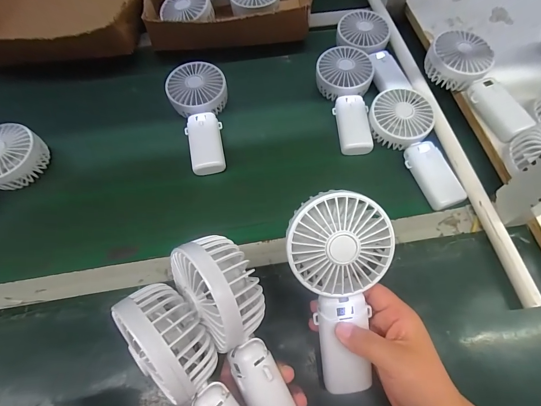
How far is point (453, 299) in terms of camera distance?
1.079 feet

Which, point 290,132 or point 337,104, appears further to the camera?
point 290,132

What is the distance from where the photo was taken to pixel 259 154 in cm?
49.7

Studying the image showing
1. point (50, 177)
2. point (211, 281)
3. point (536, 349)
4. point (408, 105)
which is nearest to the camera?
point (211, 281)

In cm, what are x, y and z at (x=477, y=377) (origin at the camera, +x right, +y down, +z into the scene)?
(21.4, 17.9, 30.0)

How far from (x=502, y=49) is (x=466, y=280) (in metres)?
0.41

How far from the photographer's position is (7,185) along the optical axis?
428mm

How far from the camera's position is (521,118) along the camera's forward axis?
0.38 meters

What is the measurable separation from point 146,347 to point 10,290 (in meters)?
0.26

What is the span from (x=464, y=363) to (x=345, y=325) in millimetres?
160

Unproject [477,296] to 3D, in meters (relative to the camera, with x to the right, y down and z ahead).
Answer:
(0.234, 0.105, 0.329)

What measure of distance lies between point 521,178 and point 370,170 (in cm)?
24.3

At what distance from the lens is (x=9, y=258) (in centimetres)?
46.1

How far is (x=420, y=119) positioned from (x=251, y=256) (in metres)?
0.29

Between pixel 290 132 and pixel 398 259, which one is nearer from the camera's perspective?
pixel 398 259

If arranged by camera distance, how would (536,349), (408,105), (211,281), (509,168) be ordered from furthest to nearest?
(408,105) → (509,168) → (536,349) → (211,281)

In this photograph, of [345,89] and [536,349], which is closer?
[536,349]

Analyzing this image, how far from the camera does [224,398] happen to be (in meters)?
0.22

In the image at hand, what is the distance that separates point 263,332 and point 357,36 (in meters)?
0.47

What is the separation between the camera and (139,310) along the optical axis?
0.704 feet

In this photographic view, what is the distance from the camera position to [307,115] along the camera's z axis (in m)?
0.53

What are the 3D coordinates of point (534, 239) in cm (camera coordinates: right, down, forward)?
(31.6, 4.4, 34.4)

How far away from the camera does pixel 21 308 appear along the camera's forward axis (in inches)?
13.82
